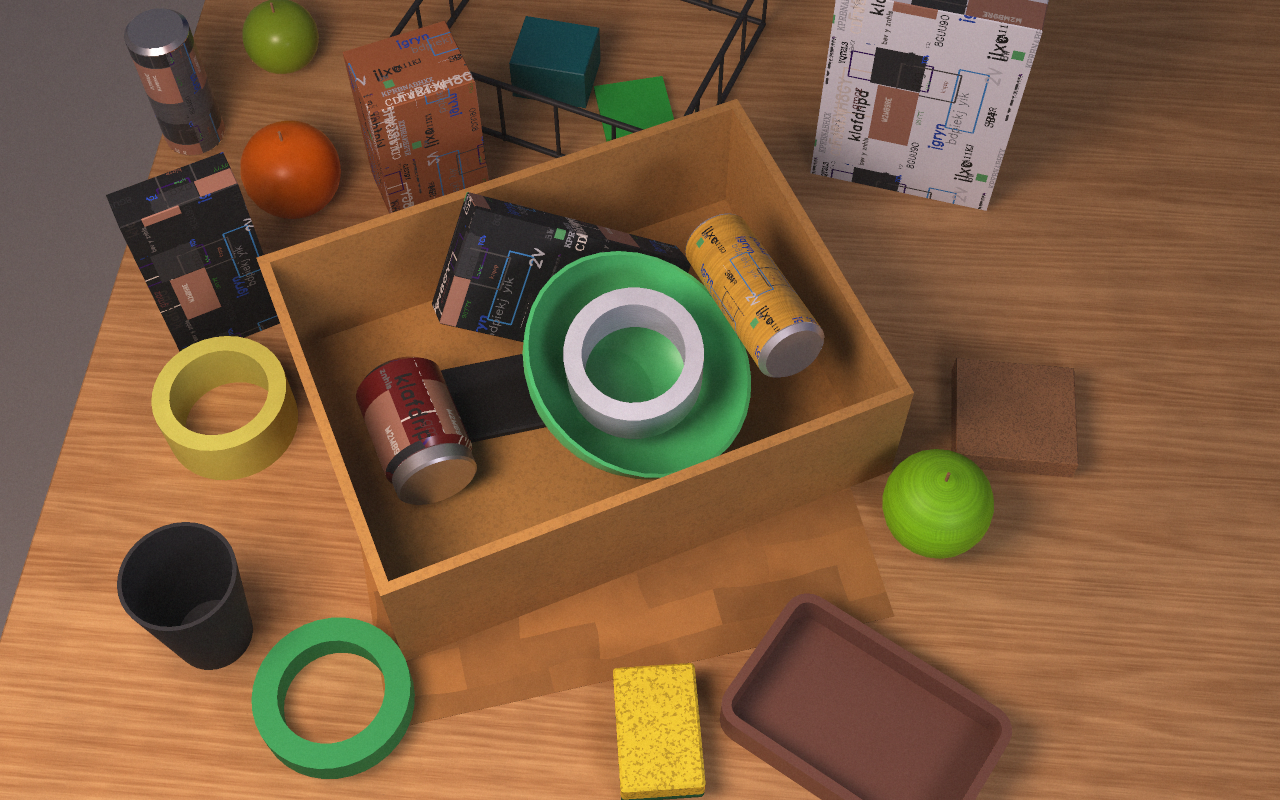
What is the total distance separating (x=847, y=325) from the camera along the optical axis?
3.778 ft

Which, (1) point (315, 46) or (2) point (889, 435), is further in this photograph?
(1) point (315, 46)

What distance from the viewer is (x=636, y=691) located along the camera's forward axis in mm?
1079

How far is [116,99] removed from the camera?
2469mm

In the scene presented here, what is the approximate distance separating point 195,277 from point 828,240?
0.523 meters

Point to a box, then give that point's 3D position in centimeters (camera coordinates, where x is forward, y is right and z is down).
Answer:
(197, 251), at (115.3, -33.3, -11.2)

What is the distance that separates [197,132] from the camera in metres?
1.333

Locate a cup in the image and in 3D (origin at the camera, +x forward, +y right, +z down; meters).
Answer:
(186, 591), at (1.119, -0.331, 0.140)

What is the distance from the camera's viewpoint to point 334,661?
111.9cm

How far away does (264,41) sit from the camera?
1360mm

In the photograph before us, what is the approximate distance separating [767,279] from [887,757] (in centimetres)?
35.1

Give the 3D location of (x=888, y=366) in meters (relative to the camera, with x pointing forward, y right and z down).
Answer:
(1.105, 0.179, -0.024)

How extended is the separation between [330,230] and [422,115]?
0.164 metres

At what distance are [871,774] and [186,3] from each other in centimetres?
199.6

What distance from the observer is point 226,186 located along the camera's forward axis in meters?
1.114

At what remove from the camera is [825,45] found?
4.677 ft

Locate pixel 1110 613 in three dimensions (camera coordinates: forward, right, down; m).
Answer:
(1.137, 0.349, 0.159)

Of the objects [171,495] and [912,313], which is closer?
[171,495]
